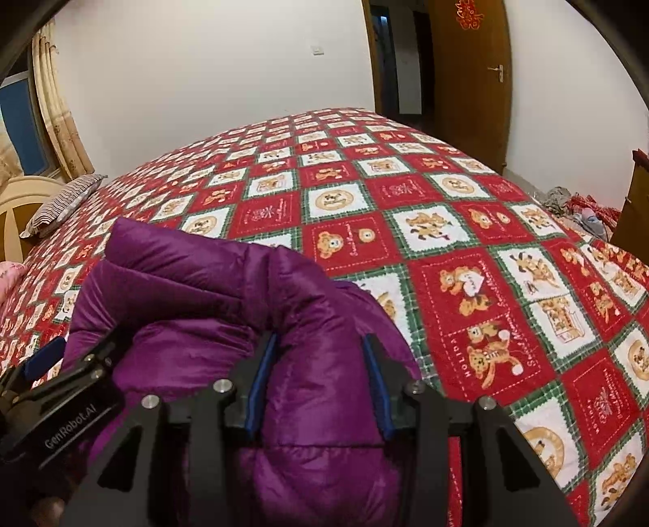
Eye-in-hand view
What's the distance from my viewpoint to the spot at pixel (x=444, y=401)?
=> 6.3 centimeters.
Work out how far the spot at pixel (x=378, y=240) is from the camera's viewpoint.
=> 25.0 centimeters.
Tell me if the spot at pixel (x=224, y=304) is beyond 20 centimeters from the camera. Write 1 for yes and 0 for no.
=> 0
